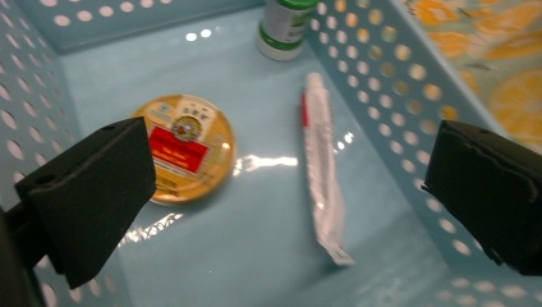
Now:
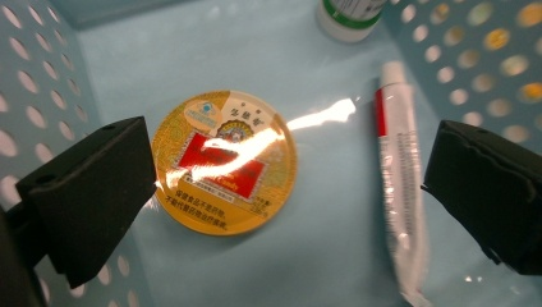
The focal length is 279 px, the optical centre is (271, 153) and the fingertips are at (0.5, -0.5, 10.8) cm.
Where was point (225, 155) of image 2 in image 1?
[178, 142]
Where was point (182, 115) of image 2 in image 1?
[144, 113]
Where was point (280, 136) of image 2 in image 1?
[222, 127]
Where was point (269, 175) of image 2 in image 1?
[212, 156]
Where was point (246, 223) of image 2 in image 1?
[194, 192]
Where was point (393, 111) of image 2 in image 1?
[312, 108]
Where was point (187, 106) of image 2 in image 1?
[148, 107]
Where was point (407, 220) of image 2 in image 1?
[323, 187]
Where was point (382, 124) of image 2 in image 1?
[305, 118]
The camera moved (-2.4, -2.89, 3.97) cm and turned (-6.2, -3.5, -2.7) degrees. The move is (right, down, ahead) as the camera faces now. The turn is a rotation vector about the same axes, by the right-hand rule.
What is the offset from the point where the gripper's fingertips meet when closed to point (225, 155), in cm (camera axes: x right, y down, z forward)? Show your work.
In image 1: (178, 142)
Lens distortion: small
With the camera's turn undone = (178, 142) rotated by (6.2, 3.5, 2.7) degrees = (197, 108)
Shift in y = 108 − 155 = -47 px
Pixels from centre = 108 − 153 = -45 px
Depth = (focal length × move down − pixels from centre × move ahead) / shift = (279 × (-2.89) − (-45) × 3.97) / (-47) = (-806.31 − (-178.65)) / (-47) = -627.66 / (-47) = 13.4 cm
Right of the camera = (x − centre x) × depth / focal length = (225 − 271) × 13.4 / 279 = -2.2 cm
Down from the camera = (y − centre y) × depth / focal length = (155 − 153) × 13.4 / 279 = 0.1 cm
From the fingertips = (right, down, depth) − fingertips = (-2.2, 0.1, 13.4) − (0.5, -0.5, 10.8) = (-2.7, 0.6, 2.6) cm
Between the fingers? no
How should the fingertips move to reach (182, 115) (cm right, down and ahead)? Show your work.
In image 1: (144, 113)
Lens distortion: small
With the camera's turn undone = (144, 113) rotated by (6.2, 3.5, 2.7) degrees = (164, 77)
Shift in y = 77 − 115 = -38 px
Pixels from centre = 77 − 153 = -76 px
Depth = (focal length × move down − pixels from centre × move ahead) / shift = (279 × (-2.89) − (-76) × 3.97) / (-38) = (-806.31 − (-301.72)) / (-38) = -504.59 / (-38) = 13.3 cm
Right of the camera = (x − centre x) × depth / focal length = (182 − 271) × 13.3 / 279 = -4.2 cm
Down from the camera = (y − centre y) × depth / focal length = (115 − 153) × 13.3 / 279 = -1.8 cm
From the fingertips = (right, down, depth) − fingertips = (-4.2, -1.8, 13.3) − (0.5, -0.5, 10.8) = (-4.7, -1.3, 2.5) cm
Between the fingers? no
